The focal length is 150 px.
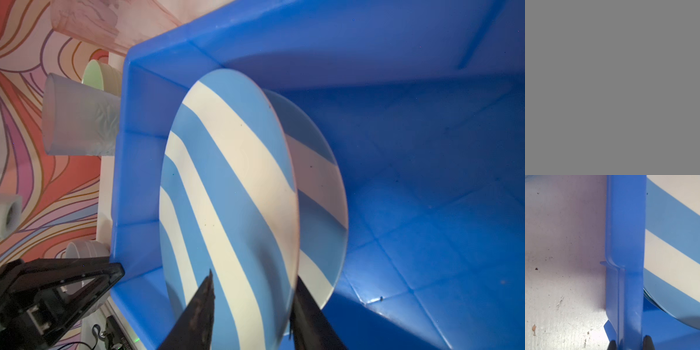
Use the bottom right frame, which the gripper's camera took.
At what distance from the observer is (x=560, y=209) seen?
15.9cm

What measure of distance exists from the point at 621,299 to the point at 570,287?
0.098m

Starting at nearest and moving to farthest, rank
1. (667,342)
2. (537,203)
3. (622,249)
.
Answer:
(622,249)
(667,342)
(537,203)

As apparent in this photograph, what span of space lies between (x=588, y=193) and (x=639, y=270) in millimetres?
120

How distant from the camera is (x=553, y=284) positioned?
0.162m

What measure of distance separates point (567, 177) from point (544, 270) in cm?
9.2

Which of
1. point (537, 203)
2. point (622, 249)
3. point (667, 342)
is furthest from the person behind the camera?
point (537, 203)

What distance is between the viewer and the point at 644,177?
0.256 ft

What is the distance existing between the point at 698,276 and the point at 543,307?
153 millimetres

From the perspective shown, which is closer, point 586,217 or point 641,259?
point 641,259

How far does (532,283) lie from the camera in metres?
0.156

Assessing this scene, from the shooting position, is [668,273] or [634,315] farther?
[668,273]

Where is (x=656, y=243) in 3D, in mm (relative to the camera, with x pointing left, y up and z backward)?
(-36, 15, -122)

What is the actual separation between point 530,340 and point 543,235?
0.101m

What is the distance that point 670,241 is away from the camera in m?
0.123

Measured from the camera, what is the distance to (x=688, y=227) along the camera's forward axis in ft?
0.404

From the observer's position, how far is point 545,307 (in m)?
0.161

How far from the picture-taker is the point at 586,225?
16.8 cm

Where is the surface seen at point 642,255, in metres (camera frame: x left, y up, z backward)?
(-0.016, 0.004, -0.080)

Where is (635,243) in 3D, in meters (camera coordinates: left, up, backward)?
(-0.012, 0.009, -0.079)

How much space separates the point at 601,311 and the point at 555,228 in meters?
0.100

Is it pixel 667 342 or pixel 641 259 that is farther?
pixel 667 342

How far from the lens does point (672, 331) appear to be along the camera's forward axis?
0.135 metres
